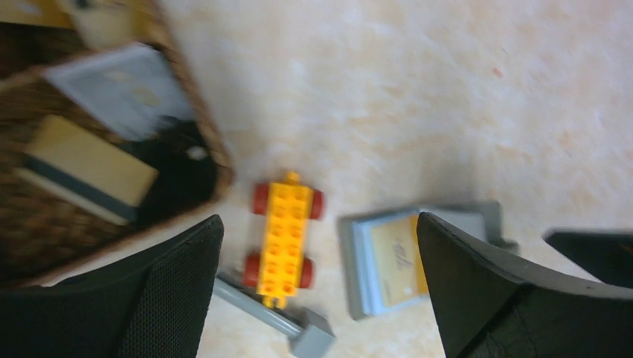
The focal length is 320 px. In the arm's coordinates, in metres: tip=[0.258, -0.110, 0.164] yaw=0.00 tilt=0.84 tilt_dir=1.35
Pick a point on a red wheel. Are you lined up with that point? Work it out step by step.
Red wheel: at (260, 193)
Where the gripper would land if lowered vertically: (286, 194)
Offset right in the picture: about -0.021 m
Offset up in the picture: about 0.000 m
Picture right, in the arm's axes = (cos(yaw), sin(yaw)) = (cos(0.00), sin(0.00)) = (1.000, 0.000)
Picture up, in the arm's axes = (-sin(yaw), cos(yaw)) = (0.000, 1.000)
Move = offset right * picture right + offset up * picture up = -0.021 * (1.000, 0.000) + 0.000 * (0.000, 1.000) = (-0.021, 0.000) m
New position = tip + move = (0.258, -0.110) + (-0.021, 0.000) = (0.237, -0.110) m
Length of the move = sqrt((-0.021)^2 + 0.000^2) = 0.021 m
Lined up (within 0.02 m)? 0.021 >= 0.02, so no
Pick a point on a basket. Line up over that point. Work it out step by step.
Basket: at (56, 235)
Where the gripper would land if lowered vertically: (286, 194)
Offset right in the picture: about -0.181 m
Offset up in the picture: about -0.032 m
Picture right, in the arm's axes = (cos(yaw), sin(yaw)) = (cos(0.00), sin(0.00)) = (1.000, 0.000)
Picture up, in the arm's axes = (-sin(yaw), cos(yaw)) = (0.000, 1.000)
Move = offset right * picture right + offset up * picture up = -0.181 * (1.000, 0.000) + (-0.032) * (0.000, 1.000) = (-0.181, -0.032) m
New position = tip + move = (0.258, -0.110) + (-0.181, -0.032) = (0.077, -0.142) m
Length of the move = sqrt((-0.181)^2 + (-0.032)^2) = 0.184 m
Already lined up (within 0.02 m)? 0.184 >= 0.02, so no
